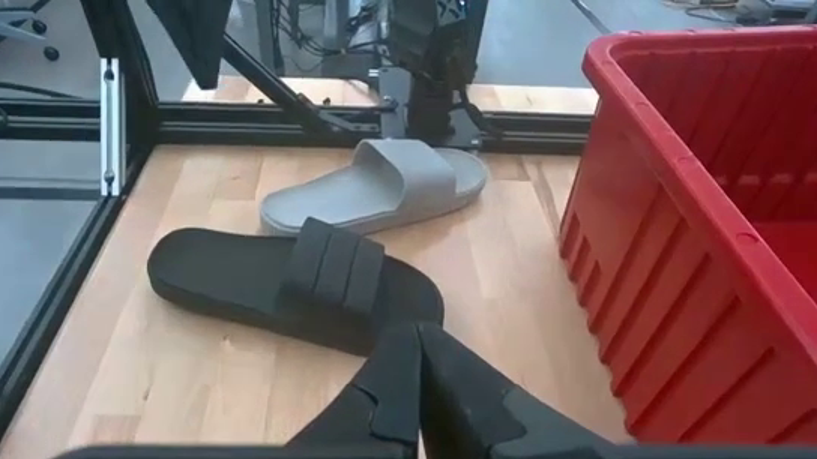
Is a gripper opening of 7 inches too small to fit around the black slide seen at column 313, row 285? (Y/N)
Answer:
N
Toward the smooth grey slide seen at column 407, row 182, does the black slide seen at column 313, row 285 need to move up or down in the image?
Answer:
Up
